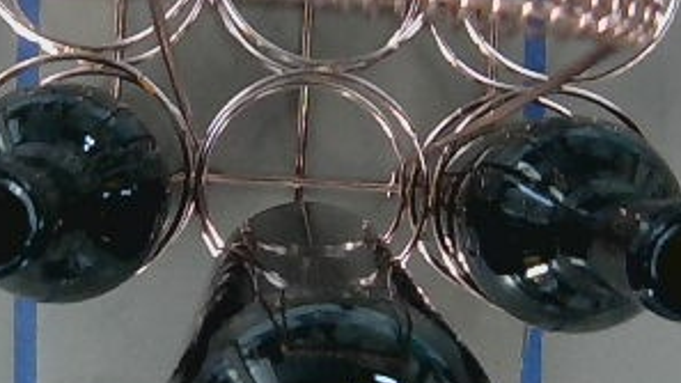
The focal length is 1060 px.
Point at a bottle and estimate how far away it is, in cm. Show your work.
Location: (569, 221)
Opposite edges: (584, 121), (603, 327)
Apparent span = √((603 - 584)² + (327 - 121)²) = 207 px
True span ≈ 6.5 cm
Depth = focal length · true span / apparent span = 1060 · 6.5 / 207 = 33.3 cm
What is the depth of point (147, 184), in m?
0.330
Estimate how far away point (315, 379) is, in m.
0.193
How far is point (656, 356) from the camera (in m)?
0.504
